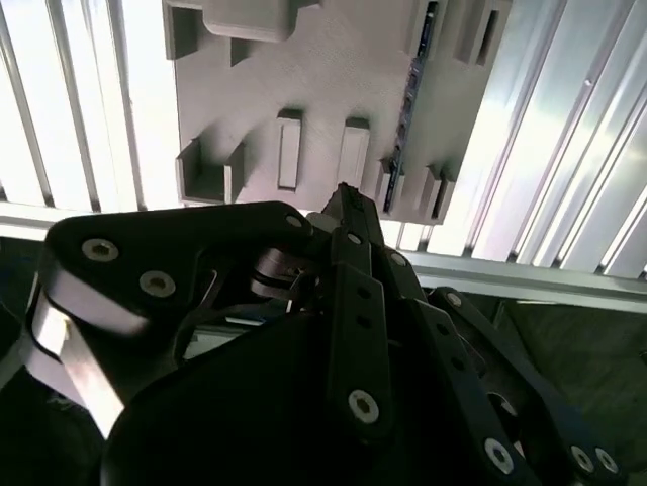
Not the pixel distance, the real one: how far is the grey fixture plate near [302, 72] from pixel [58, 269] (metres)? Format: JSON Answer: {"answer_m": 0.228}
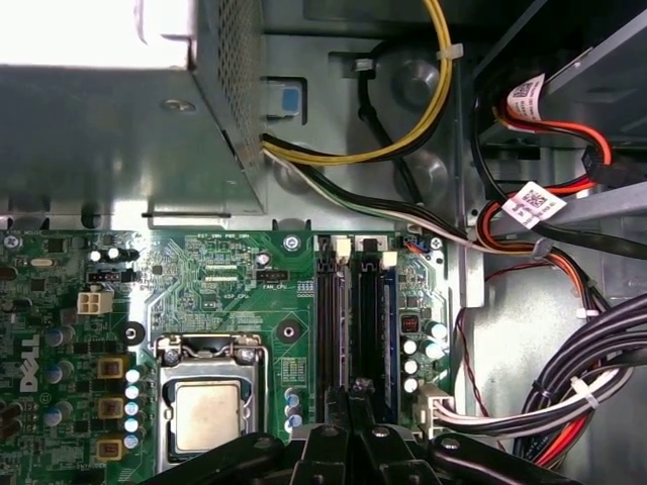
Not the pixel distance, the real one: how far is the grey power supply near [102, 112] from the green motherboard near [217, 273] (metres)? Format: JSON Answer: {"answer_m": 0.129}
